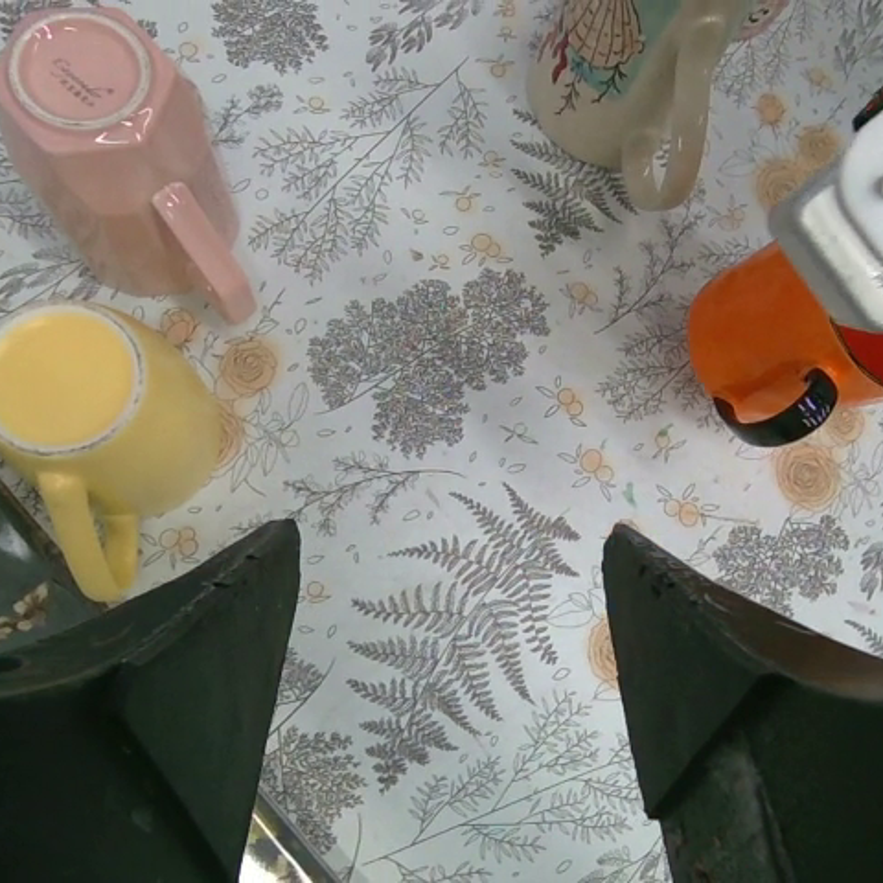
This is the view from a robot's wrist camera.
Q1. Which is positioned farther from the gripper's fingertips, the cream mug at 620,74 or the orange mug at 775,366?
A1. the cream mug

Q2. Along the gripper's pointing axis, does a displacement of 80 mm leave the fingertips short of the plane level with the black handle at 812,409? Yes or no?
A2. yes

Q3. To place the black handle at the horizontal centre of the image, should we move it left or right?
A3. left

